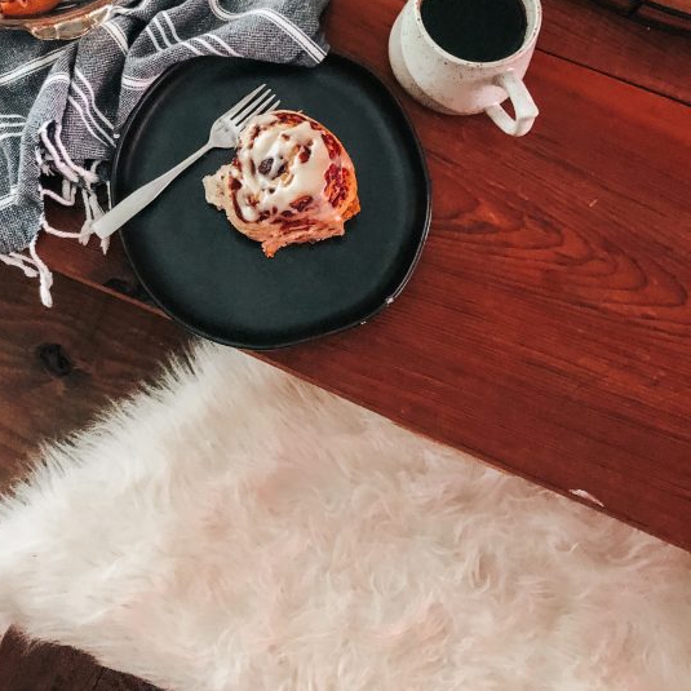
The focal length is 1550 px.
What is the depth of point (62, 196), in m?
1.06
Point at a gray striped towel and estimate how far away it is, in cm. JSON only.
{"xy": [20, 85], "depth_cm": 109.1}
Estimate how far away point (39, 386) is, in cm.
133.2
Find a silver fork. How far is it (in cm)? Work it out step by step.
Position in the image: (215, 141)
Edges: (97, 233), (271, 93)
Span in the image = sqrt((271 - 97)^2 + (233 - 93)^2) = 223 px
Physical span ≈ 15.0 cm
Distance from the camera = focal length * physical span / span in the image = 1550 * 15.0 / 223 = 104.3 cm
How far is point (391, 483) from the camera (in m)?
1.31
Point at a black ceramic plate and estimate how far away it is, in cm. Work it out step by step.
Position in the image: (237, 264)
Edges: (115, 200), (426, 213)
Span in the image = sqrt((426 - 115)^2 + (213 - 200)^2) = 311 px
Physical span ≈ 20.9 cm
Distance from the camera = focal length * physical span / span in the image = 1550 * 20.9 / 311 = 104.2 cm
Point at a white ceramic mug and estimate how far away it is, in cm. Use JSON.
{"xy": [460, 72], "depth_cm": 98.3}
